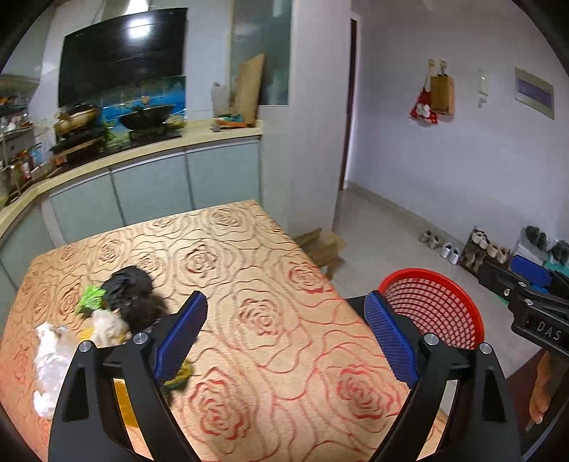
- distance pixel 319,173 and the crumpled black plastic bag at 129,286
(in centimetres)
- about 94.8 cm
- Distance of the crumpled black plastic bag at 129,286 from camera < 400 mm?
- yes
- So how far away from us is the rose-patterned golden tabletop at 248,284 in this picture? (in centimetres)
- about 29.7 cm
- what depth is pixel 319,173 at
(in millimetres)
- about 1006 mm
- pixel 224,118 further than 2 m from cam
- no
